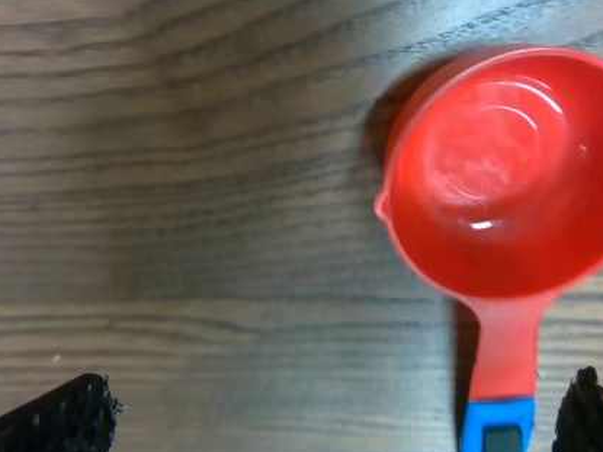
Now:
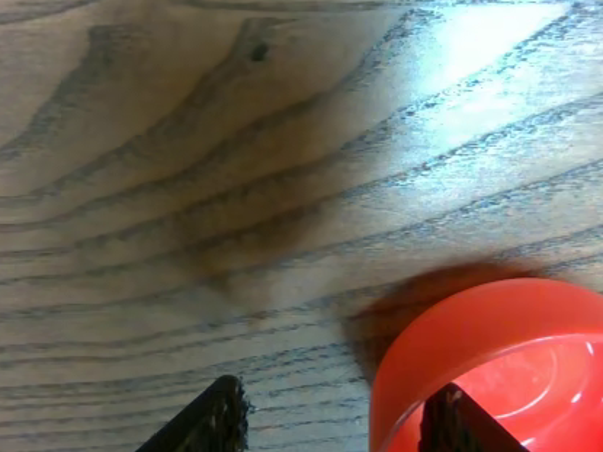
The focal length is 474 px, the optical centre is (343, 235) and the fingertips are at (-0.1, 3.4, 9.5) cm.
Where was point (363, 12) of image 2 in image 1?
out of view
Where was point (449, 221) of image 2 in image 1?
[458, 35]
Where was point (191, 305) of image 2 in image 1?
[246, 113]
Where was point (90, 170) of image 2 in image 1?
out of view
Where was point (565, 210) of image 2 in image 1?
[554, 24]
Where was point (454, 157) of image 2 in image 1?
out of view
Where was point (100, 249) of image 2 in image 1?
[177, 64]
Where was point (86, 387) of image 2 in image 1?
[162, 188]
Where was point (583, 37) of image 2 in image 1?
out of view
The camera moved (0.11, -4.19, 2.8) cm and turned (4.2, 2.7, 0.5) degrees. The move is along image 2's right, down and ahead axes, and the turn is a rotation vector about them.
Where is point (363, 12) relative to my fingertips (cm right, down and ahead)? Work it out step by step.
Same point in image 1: out of view, so can't triangulate
Estimated depth ≈ 9.2 cm
Right of the camera = (x − centre x) × depth ÷ focal length = (363 − 343) × 9.2 ÷ 474 = 0.4 cm
Down from the camera = (y − centre y) × depth ÷ focal length = (12 − 235) × 9.2 ÷ 474 = -4.3 cm
From the fingertips = (right, down, depth) − fingertips = (0.4, -4.3, 9.2) − (-0.1, 3.4, 9.5) = (0.5, -7.7, -0.3) cm
If I closed now, would that point be between the fingertips? no
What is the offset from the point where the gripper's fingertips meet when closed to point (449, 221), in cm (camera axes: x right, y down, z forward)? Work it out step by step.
Same point in image 1: (458, 35)
Lens distortion: small
Without the rotation = (458, 35) rotated by (-4.2, -2.7, -0.5) degrees = (430, 76)
Disparity in y = 76 − 221 = -145 px
Pixels from centre = 76 − 235 = -159 px
Depth = (focal length × move down − pixels from centre × move ahead) ÷ disparity = (474 × (-4.19) − (-159) × 2.8) ÷ (-145) = (-1986.06 − (-445.2)) ÷ (-145) = -1540.86 ÷ (-145) = 10.6 cm
Right of the camera = (x − centre x) × depth ÷ focal length = (449 − 343) × 10.6 ÷ 474 = 2.4 cm
Down from the camera = (y − centre y) × depth ÷ focal length = (221 − 235) × 10.6 ÷ 474 = -0.3 cm
From the fingertips = (right, down, depth) − fingertips = (2.4, -0.3, 10.6) − (-0.1, 3.4, 9.5) = (2.5, -3.7, 1.1) cm
If I closed now, would that point be between the fingertips? no
